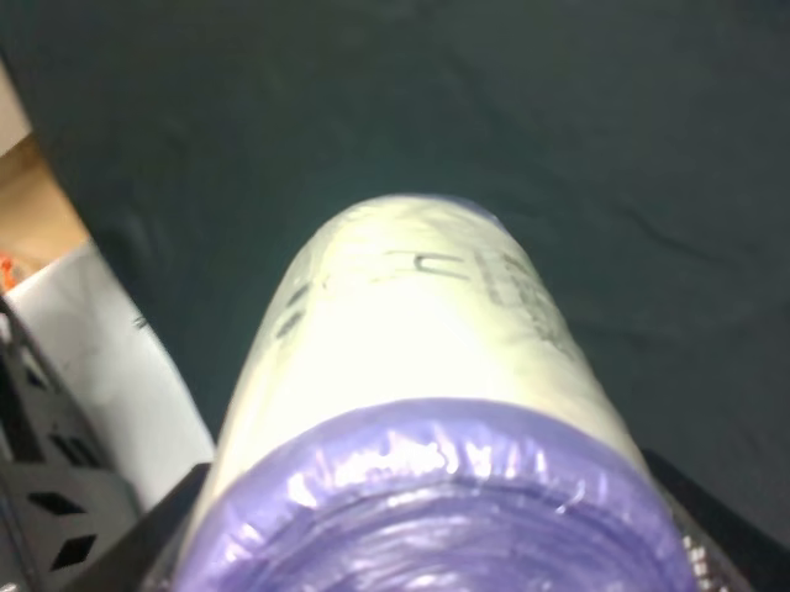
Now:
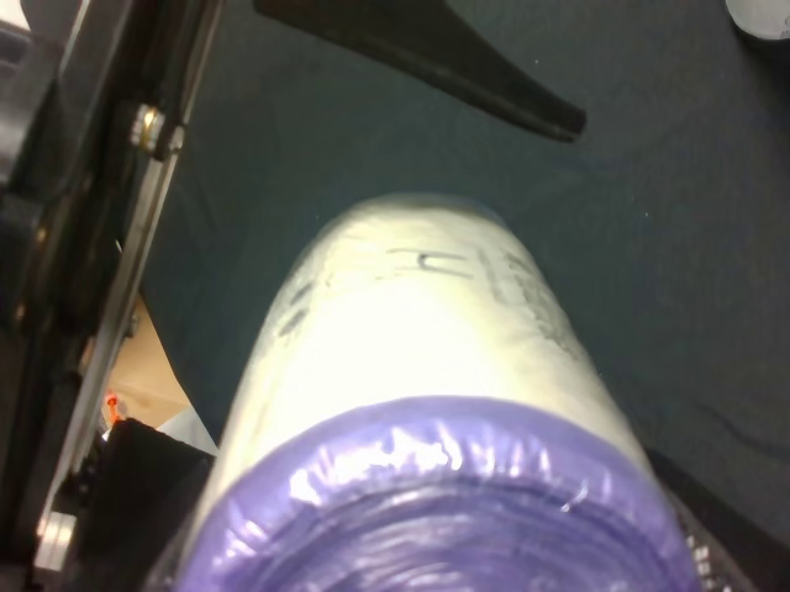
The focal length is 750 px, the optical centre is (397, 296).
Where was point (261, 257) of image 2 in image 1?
[153, 44]
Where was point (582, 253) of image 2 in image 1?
[508, 46]
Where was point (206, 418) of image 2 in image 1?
[90, 225]
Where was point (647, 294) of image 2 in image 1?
[572, 91]
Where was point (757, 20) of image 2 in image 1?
out of view
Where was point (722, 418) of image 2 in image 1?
[636, 221]
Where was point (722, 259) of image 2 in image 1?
[653, 55]
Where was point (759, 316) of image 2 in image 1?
[684, 116]
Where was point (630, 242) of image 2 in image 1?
[559, 35]
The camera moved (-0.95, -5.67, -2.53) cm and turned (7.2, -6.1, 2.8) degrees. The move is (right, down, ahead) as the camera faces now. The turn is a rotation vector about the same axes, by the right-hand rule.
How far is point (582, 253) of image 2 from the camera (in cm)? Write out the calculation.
Same point in image 1: (508, 46)
Lens distortion: small
Corrected for the turn = (508, 46) rotated by (-7.2, 6.1, -2.8) degrees = (576, 136)
Parallax in y = 136 - 253 = -117 px
Pixels from centre = 136 - 296 = -160 px
Depth = (focal length × move down - pixels from centre × move ahead) / parallax = (750 × (-5.67) - (-160) × (-2.53)) / (-117) = (-4252.5 - 404.8) / (-117) = -4657.3 / (-117) = 39.8 cm
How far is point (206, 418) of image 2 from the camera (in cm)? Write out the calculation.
Same point in image 1: (90, 225)
Lens distortion: small
Corrected for the turn = (90, 225) rotated by (-7.2, 6.1, -2.8) degrees = (180, 333)
Parallax in y = 333 - 418 = -85 px
Pixels from centre = 333 - 296 = 37 px
Depth = (focal length × move down - pixels from centre × move ahead) / parallax = (750 × (-5.67) - 37 × (-2.53)) / (-85) = (-4252.5 - (-93.61)) / (-85) = -4158.89 / (-85) = 48.9 cm
